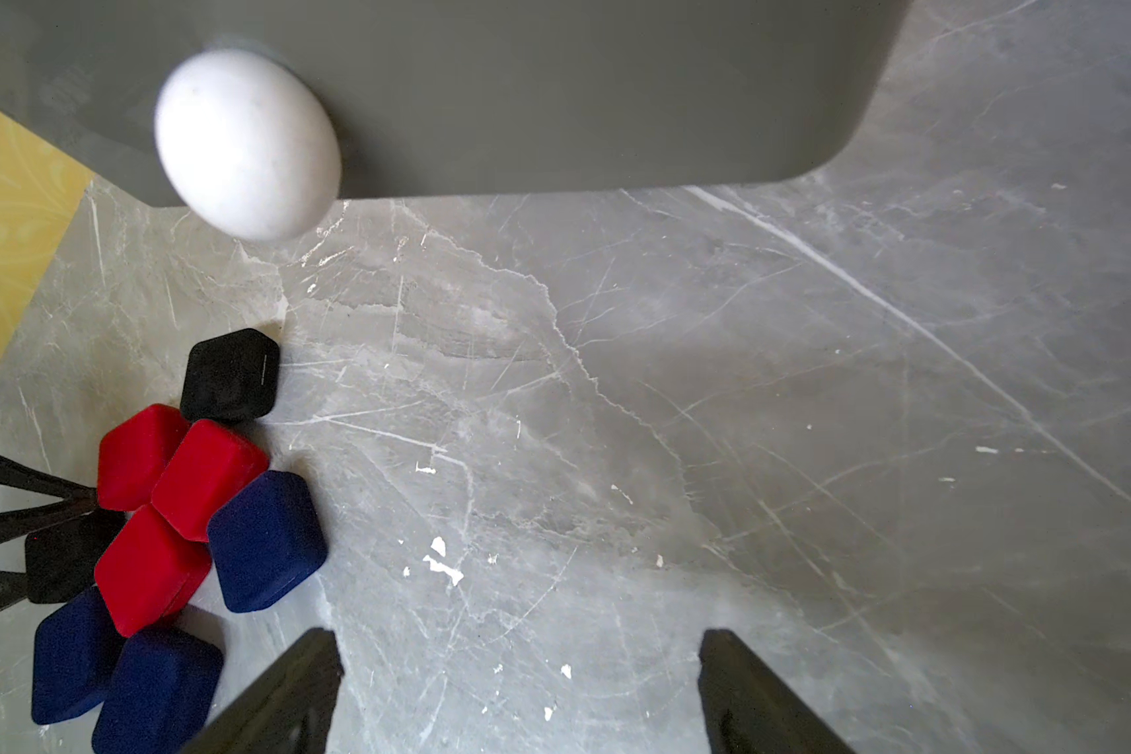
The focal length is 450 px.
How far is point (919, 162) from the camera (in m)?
0.21
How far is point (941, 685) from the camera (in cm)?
15.6
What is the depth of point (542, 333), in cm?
24.9
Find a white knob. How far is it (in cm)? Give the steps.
Position in the image: (246, 141)
Opposite edges: (190, 207), (303, 84)
Span in pixels = √((303 − 190)² + (207 − 84)²) = 167 px
True span ≈ 2.7 cm
Distance = focal length × true span / span in pixels = 450 × 2.7 / 167 = 7.3 cm
